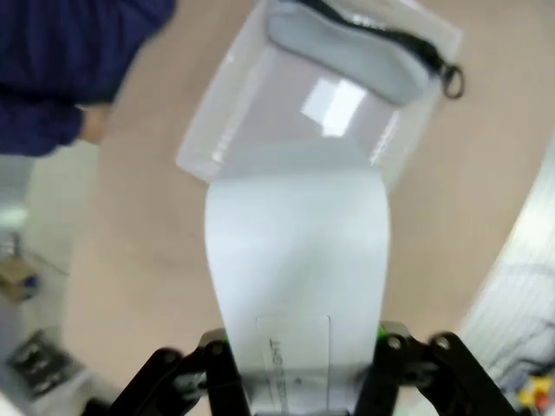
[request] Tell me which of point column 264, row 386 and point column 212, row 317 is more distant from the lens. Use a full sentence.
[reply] From the camera's viewpoint, the farther of point column 264, row 386 and point column 212, row 317 is point column 212, row 317.
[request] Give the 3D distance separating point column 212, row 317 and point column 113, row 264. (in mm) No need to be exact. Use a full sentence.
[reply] The distance of point column 212, row 317 from point column 113, row 264 is about 175 millimeters.
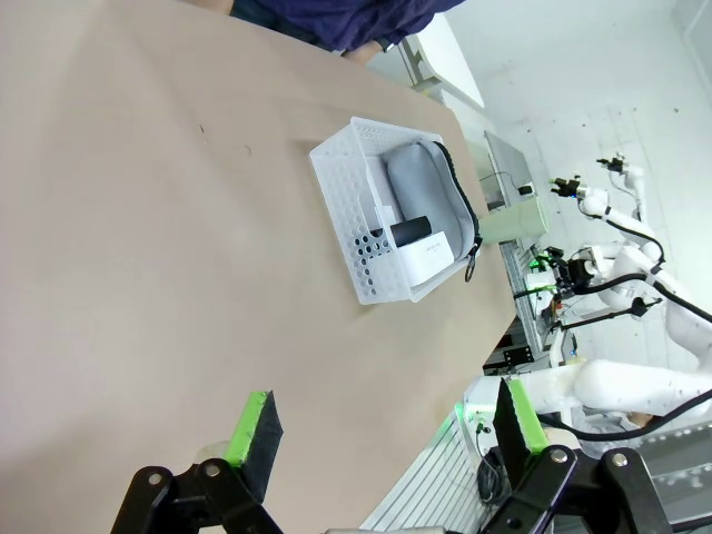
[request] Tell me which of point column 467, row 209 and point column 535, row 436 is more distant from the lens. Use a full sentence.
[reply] From the camera's viewpoint, the farther of point column 467, row 209 and point column 535, row 436 is point column 467, row 209.
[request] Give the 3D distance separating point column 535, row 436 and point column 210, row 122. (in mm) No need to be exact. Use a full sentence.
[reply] The distance of point column 535, row 436 from point column 210, row 122 is about 369 millimeters.
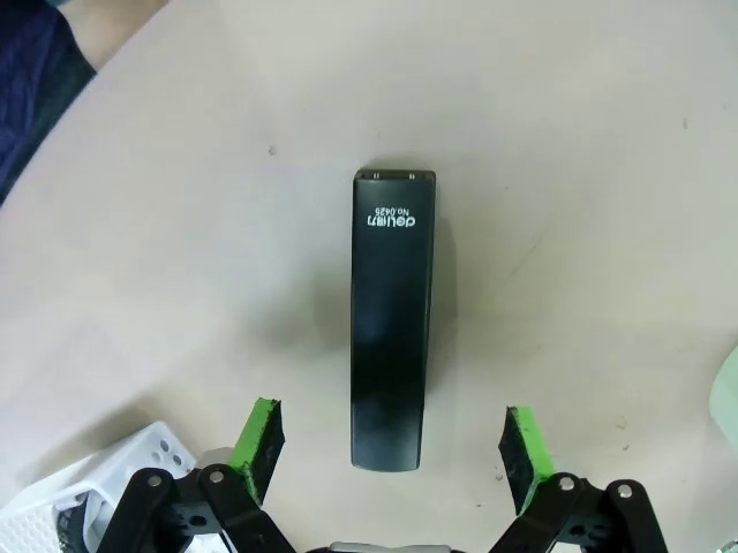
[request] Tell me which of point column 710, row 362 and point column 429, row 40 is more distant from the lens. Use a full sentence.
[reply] From the camera's viewpoint, the farther of point column 710, row 362 and point column 429, row 40 is point column 710, row 362.
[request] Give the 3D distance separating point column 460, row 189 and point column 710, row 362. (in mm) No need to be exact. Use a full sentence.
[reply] The distance of point column 460, row 189 from point column 710, row 362 is about 182 millimeters.
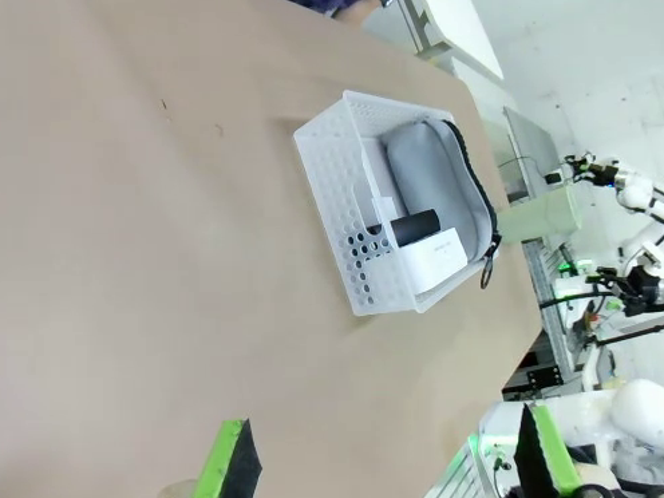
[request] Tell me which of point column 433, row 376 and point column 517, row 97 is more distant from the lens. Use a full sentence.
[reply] From the camera's viewpoint, the farther of point column 433, row 376 and point column 517, row 97 is point column 517, row 97.
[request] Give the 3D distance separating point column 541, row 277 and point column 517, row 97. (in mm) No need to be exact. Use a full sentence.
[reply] The distance of point column 541, row 277 from point column 517, row 97 is about 1372 millimeters.
